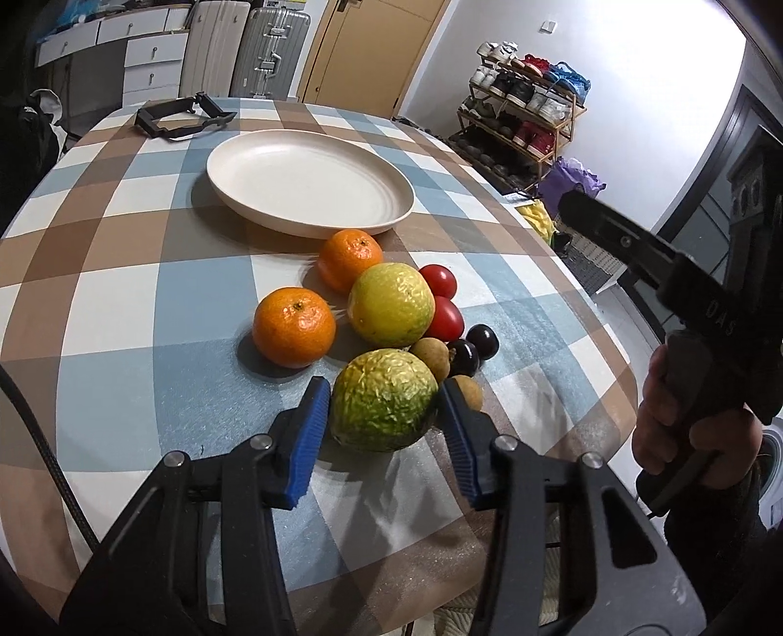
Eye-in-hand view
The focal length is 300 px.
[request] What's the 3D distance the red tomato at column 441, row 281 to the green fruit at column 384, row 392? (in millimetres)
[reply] 139 millimeters
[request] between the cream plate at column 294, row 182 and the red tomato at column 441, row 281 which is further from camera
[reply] the cream plate
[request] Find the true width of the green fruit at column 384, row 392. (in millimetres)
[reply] 39 millimeters
